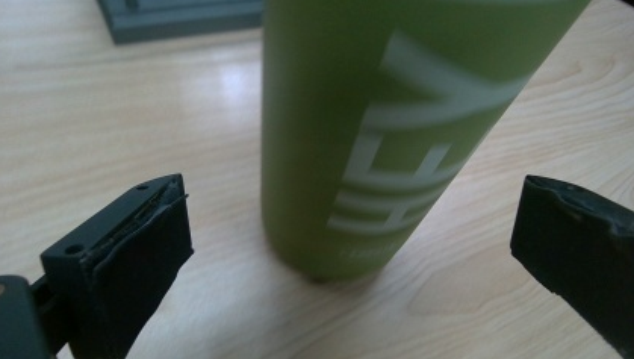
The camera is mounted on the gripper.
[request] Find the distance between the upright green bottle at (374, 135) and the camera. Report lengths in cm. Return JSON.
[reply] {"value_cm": 8.1}
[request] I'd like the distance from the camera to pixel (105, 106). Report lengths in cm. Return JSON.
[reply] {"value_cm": 20.1}
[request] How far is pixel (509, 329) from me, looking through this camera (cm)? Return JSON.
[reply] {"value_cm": 15.1}
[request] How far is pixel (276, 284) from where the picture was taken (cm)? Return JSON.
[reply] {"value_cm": 15.0}
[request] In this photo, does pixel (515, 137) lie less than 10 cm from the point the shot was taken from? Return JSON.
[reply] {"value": false}
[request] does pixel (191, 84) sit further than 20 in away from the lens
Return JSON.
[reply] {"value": false}
